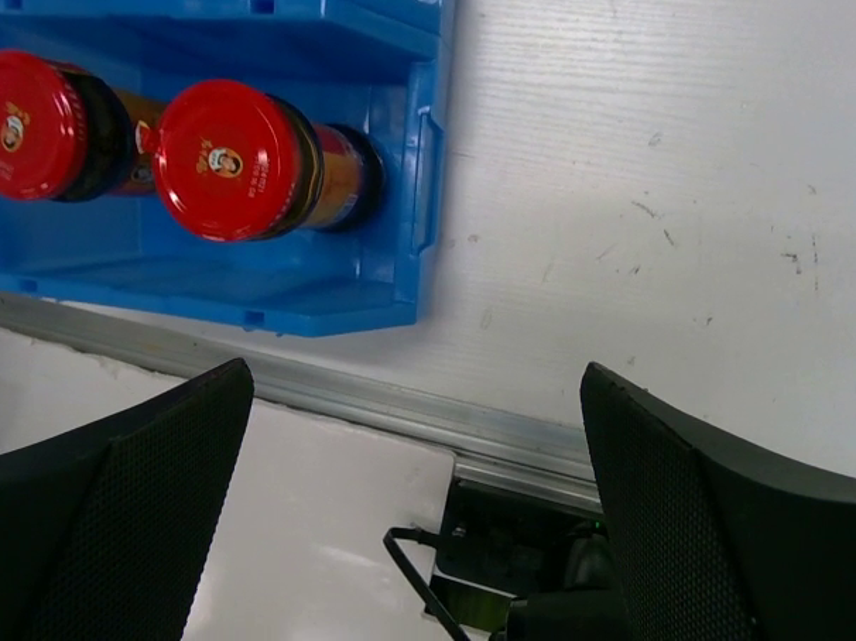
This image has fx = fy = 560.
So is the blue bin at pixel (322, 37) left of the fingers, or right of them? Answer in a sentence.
Aligning the TCP with the blue bin at pixel (322, 37) requires a shift to the left.

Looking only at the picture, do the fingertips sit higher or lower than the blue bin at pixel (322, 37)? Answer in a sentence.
The fingertips are lower in the picture.

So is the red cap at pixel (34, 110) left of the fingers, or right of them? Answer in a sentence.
Aligning the TCP with the red cap at pixel (34, 110) requires a shift to the left.

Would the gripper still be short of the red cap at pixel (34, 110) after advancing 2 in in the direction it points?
yep

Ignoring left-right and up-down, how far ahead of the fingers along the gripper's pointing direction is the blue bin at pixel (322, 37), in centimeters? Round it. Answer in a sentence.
In the gripper's forward direction, the gap from the tips to the blue bin at pixel (322, 37) measures 18 cm.

